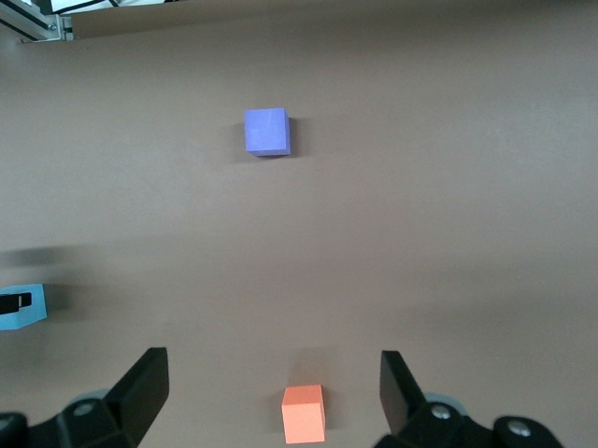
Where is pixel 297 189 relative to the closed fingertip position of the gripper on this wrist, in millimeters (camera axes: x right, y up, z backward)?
(5, 118, -425)

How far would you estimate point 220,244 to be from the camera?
1.984 feet

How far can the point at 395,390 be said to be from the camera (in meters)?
0.123

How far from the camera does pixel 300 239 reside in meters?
0.595

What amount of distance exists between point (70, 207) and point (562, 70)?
0.827m

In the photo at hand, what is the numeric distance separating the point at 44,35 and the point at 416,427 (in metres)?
0.760

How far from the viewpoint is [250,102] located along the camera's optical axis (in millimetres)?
584

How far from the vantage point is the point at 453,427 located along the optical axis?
9.7cm

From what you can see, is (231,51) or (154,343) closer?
(231,51)

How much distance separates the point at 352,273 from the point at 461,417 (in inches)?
19.43

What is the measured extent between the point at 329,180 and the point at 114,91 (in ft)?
1.272

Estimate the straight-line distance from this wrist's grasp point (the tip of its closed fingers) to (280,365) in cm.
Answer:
48.5

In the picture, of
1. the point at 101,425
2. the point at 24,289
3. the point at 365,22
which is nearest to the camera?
the point at 101,425

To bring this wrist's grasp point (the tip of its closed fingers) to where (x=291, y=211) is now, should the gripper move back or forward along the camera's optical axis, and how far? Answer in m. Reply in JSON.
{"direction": "forward", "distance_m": 0.429}

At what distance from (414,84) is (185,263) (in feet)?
1.551

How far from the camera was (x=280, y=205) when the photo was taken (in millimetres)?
593

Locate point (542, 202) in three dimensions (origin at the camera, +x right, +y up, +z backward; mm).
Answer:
(379, 37, -564)

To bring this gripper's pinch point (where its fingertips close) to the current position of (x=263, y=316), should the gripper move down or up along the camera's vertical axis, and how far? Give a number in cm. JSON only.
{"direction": "down", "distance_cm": 9.4}

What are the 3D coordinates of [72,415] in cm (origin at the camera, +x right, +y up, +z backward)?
(-6.5, -5.4, -10.1)

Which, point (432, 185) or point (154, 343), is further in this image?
point (154, 343)

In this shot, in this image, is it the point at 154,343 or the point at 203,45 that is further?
the point at 154,343

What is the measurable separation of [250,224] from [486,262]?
386mm

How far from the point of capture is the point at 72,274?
627mm

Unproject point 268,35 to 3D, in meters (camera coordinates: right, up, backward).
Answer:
(-0.052, 0.303, -0.574)

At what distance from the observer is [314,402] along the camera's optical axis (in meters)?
0.563

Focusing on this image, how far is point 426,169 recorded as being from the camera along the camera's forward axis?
573 millimetres

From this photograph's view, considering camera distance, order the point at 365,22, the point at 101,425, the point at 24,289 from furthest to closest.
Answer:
the point at 24,289 → the point at 365,22 → the point at 101,425
